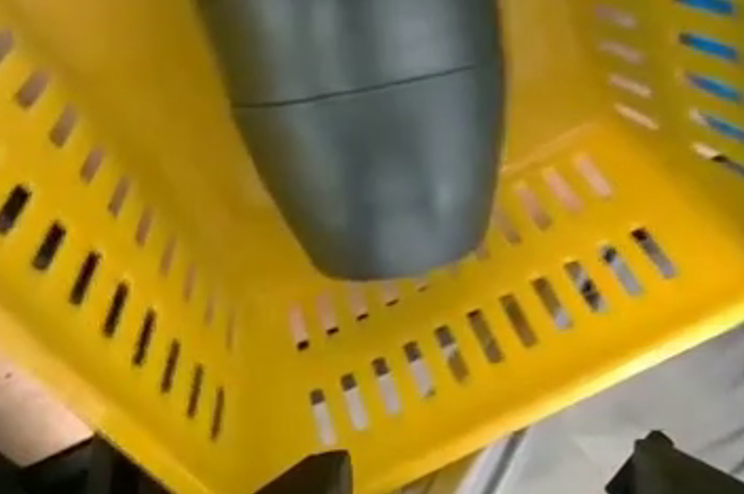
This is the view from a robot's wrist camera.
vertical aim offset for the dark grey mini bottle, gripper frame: 5.4 cm up
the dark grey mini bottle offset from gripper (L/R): 1.8 cm left
